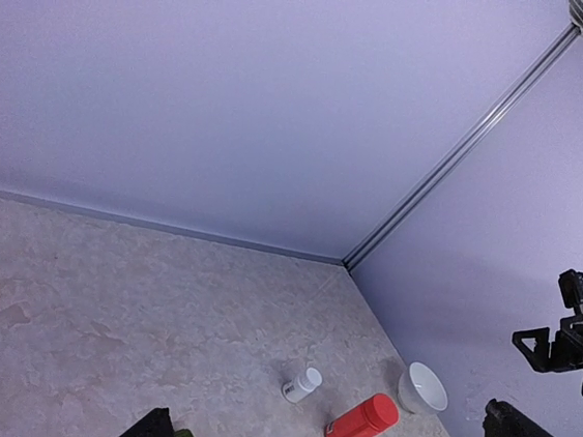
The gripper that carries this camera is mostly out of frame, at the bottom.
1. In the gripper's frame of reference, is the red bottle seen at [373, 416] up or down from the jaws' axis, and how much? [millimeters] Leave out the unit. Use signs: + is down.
317
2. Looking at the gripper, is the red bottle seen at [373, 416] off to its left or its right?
right
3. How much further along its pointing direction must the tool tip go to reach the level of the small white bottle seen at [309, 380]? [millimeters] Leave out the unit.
300
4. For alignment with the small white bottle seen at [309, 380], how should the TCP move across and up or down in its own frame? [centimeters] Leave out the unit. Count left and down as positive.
2.2, 29.6
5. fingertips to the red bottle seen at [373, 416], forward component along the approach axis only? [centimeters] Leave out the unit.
24.8
